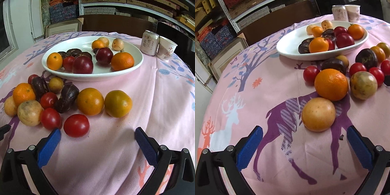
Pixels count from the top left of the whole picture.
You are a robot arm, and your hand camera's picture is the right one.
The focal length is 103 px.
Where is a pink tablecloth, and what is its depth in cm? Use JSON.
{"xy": [276, 92], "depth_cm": 19.3}
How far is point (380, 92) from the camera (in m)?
0.129
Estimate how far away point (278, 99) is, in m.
0.180
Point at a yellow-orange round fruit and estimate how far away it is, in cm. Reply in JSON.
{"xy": [318, 114], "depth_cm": 11.3}
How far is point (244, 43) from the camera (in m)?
0.874
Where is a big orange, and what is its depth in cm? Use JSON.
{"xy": [331, 84], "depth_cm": 12.1}
